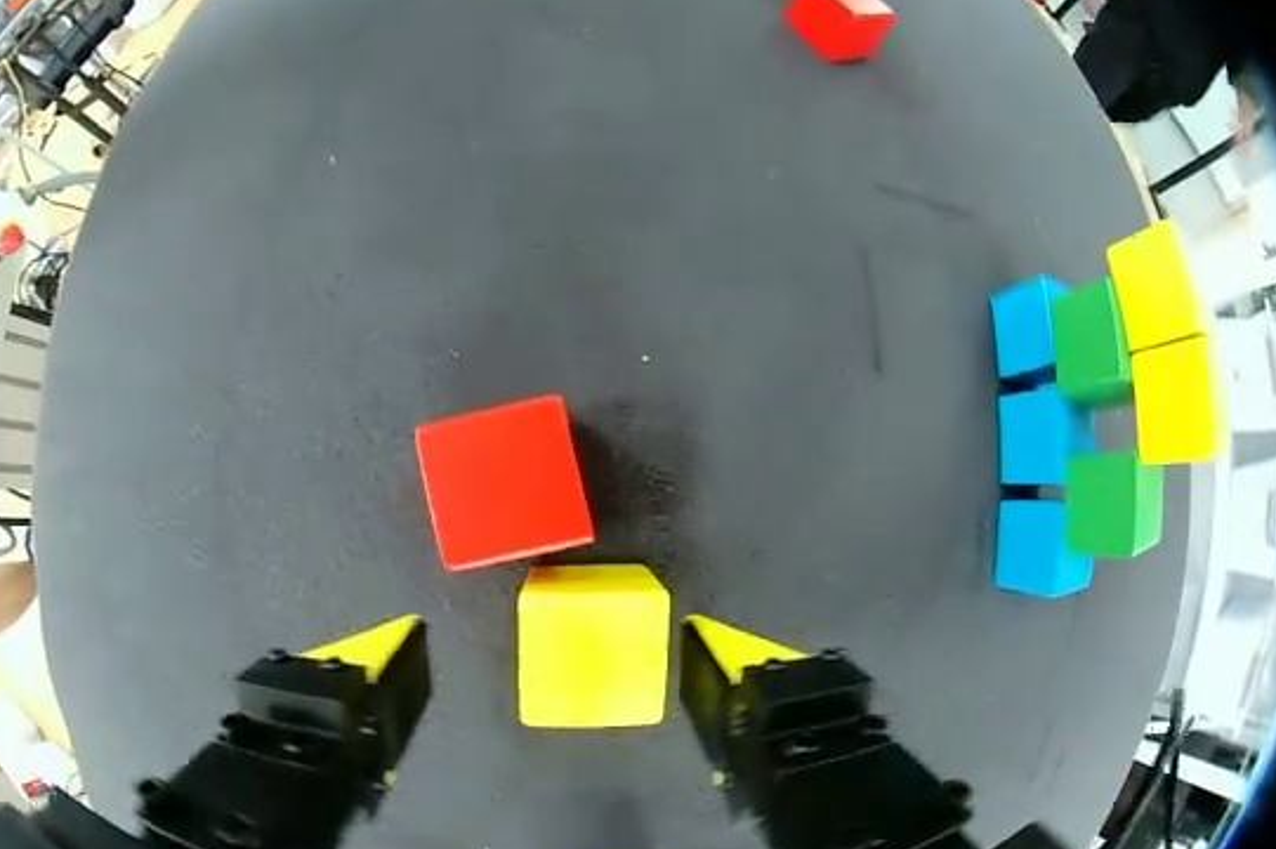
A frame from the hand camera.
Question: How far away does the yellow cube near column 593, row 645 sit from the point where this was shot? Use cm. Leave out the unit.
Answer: 9.0

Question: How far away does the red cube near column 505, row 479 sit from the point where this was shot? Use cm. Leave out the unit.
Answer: 9.3

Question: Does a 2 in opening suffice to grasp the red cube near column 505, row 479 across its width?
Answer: Yep.

